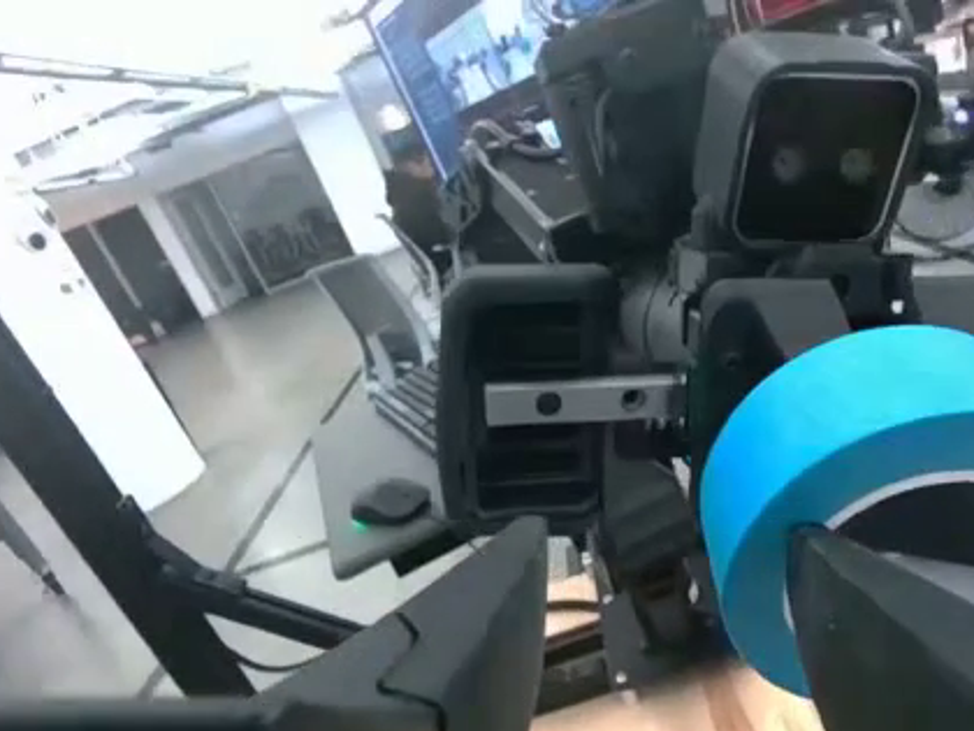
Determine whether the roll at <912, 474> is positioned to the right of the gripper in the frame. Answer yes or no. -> Yes
